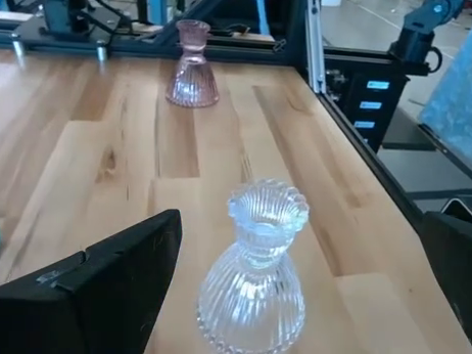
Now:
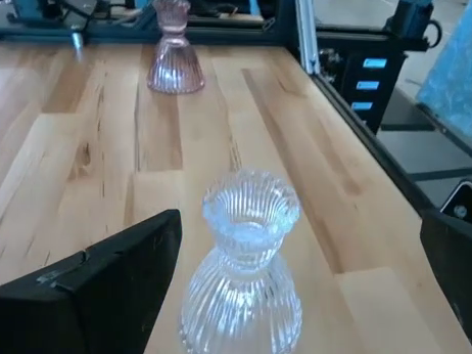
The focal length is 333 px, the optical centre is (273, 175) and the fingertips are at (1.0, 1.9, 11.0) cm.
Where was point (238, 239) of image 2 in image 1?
[258, 233]
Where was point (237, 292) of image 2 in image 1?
[251, 284]
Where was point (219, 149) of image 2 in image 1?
[231, 161]
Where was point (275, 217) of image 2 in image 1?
[287, 219]
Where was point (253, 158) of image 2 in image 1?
[263, 169]
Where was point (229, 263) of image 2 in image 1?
[246, 257]
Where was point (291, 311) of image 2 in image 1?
[297, 306]
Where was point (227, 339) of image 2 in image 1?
[240, 326]
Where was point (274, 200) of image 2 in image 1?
[287, 204]
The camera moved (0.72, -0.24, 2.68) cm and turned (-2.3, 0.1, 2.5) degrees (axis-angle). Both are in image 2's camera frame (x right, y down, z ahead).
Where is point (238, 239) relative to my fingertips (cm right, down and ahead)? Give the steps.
Same point in image 1: (258, 233)
Lens distortion: small
With the camera's turn undone = (258, 233) rotated by (2.3, -0.1, -2.5) degrees = (260, 220)
Disparity in x = 260 - 238 = 22 px
Pixels from centre = 260 - 273 = -13 px
Depth = (focal length * move right - pixels from centre * move ahead) / disparity = (333 * 0.72 - (-13) * 2.68) / 22 = (239.76 - (-34.84)) / 22 = 274.6 / 22 = 12.5 cm
Right of the camera = (x - centre x) * depth / focal length = (238 - 273) * 12.5 / 333 = -1.3 cm
Down from the camera = (y - centre y) * depth / focal length = (239 - 175) * 12.5 / 333 = 2.4 cm
From the fingertips = (right, down, depth) - fingertips = (-1.3, 2.4, 12.5) - (1.0, 1.9, 11.0) = (-2.3, 0.5, 1.5) cm
Is that point where the fingertips would close? maybe
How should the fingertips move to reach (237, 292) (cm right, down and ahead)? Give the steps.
Same point in image 1: (251, 284)
Lens distortion: small
With the camera's turn undone = (251, 284) rotated by (2.3, -0.1, -2.5) degrees = (255, 270)
Disparity in y = 270 - 292 = -22 px
Pixels from centre = 270 - 175 = 95 px
Depth = (focal length * move down - pixels from centre * move ahead) / disparity = (333 * (-0.24) - 95 * 2.68) / (-22) = (-79.92 - 254.6) / (-22) = -334.52 / (-22) = 15.2 cm
Right of the camera = (x - centre x) * depth / focal length = (237 - 273) * 15.2 / 333 = -1.6 cm
Down from the camera = (y - centre y) * depth / focal length = (292 - 175) * 15.2 / 333 = 5.3 cm
From the fingertips = (right, down, depth) - fingertips = (-1.6, 5.3, 15.2) - (1.0, 1.9, 11.0) = (-2.6, 3.4, 4.2) cm
Is that point where the fingertips would close? no
